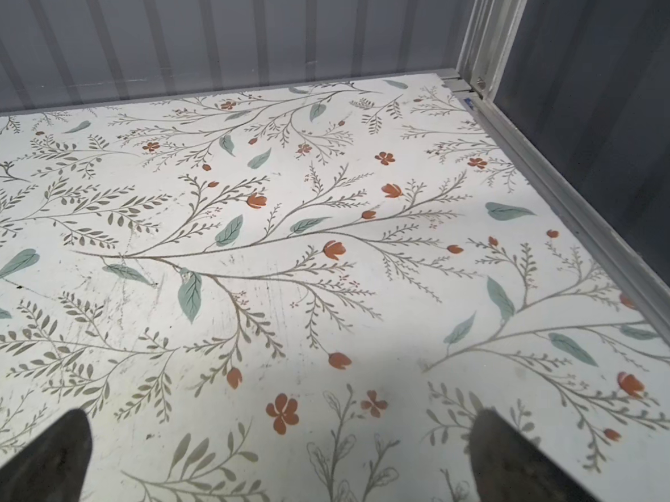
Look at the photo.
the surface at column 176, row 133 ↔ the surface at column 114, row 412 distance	0.242 metres
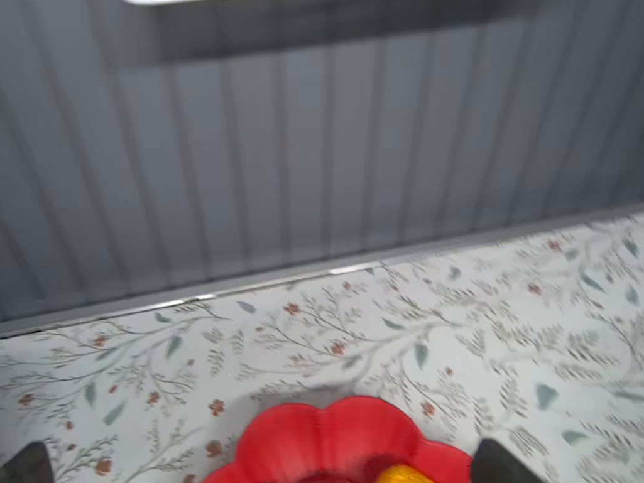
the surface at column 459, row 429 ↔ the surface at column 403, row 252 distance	0.237 metres
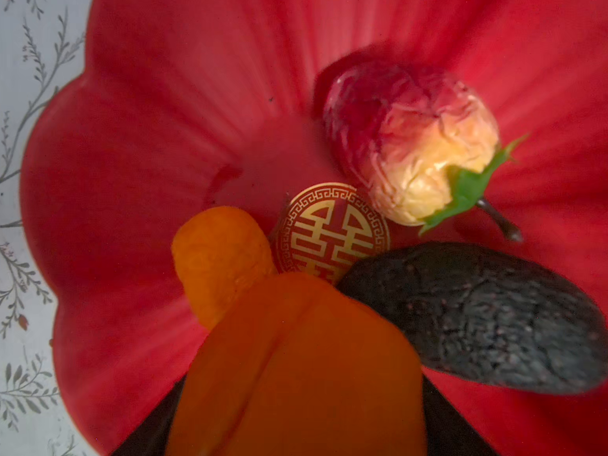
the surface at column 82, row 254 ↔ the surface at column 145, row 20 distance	0.096 metres
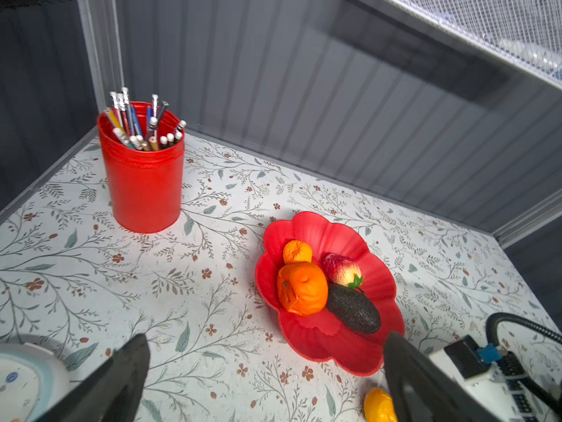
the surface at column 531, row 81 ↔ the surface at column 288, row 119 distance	0.504 metres
